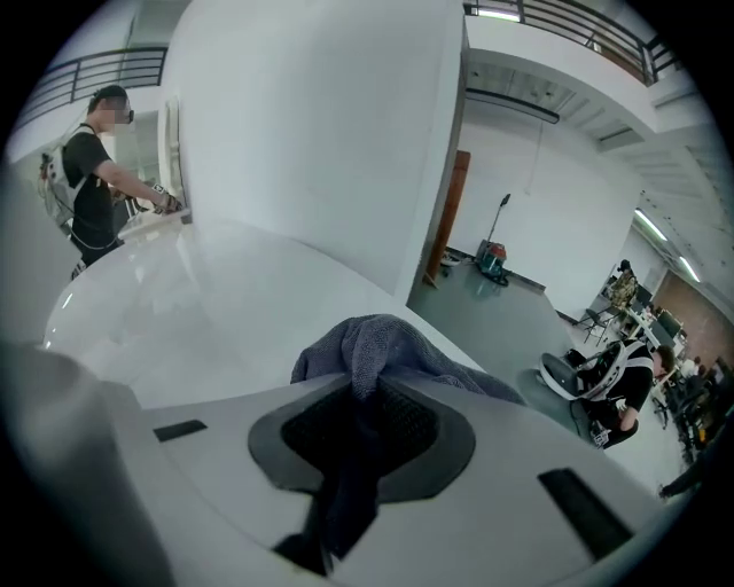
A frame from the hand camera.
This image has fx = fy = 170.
Query: How far from the surface at (328, 179) is the surface at (459, 336)? No need to be exact.
Result: roughly 1380 mm
Query: how far away is the surface at (398, 338) from the camera in this shot
No need to be exact.
Result: roughly 110 mm
Query: I want to know how far the surface at (494, 354) is from the camera. No need to be exact.
Result: roughly 1097 mm
Query: Depth reading at the surface at (434, 134)? No need to be exact.
Result: roughly 156 mm
Query: Is the surface at (485, 158) less than 3300 mm away from where the picture was taken? Reply YES or NO.
Result: YES
Query: Could you tell me how far apart the surface at (494, 354) and the surface at (434, 134) really are? No need to be exact.
Result: roughly 1468 mm
